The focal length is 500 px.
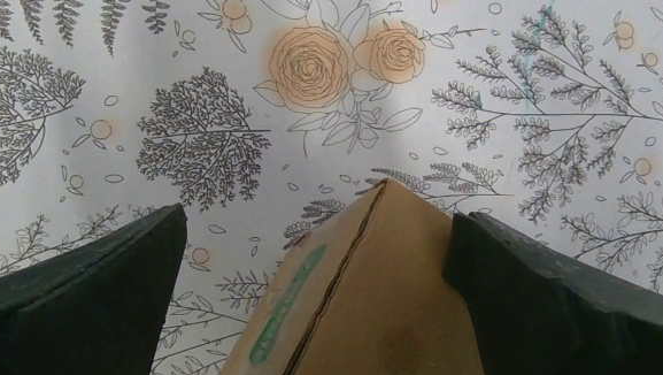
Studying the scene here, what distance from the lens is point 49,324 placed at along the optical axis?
80mm

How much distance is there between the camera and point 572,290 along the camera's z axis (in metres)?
0.087

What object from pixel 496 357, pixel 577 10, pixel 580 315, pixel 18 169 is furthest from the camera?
pixel 577 10

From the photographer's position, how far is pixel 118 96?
0.719 feet

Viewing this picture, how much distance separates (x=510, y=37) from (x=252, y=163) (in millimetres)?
140

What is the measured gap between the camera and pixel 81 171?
8.64 inches

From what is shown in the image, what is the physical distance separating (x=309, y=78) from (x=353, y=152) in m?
0.040

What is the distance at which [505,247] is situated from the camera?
0.113 m

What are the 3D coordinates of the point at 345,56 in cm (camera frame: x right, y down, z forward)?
(0.6, -6.2, 23.0)

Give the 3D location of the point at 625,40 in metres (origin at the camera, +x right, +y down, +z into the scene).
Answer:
(0.149, -0.074, 0.247)

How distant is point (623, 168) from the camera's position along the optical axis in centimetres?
25.1

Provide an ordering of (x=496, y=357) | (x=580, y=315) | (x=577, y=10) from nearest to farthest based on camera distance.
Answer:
(x=580, y=315) < (x=496, y=357) < (x=577, y=10)

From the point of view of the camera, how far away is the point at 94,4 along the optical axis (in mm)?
215

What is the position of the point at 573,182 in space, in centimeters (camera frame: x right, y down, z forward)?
(12.1, -0.3, 24.8)

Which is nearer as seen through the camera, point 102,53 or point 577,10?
point 102,53

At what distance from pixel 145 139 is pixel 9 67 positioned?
6.7 centimetres

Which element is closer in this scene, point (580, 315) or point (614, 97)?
point (580, 315)

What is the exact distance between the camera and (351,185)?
0.769 ft

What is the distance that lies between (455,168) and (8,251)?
20.9cm

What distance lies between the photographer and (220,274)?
9.05 inches

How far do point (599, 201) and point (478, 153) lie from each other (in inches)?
2.69

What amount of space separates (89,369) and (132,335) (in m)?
0.022

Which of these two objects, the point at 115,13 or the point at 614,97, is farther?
the point at 614,97
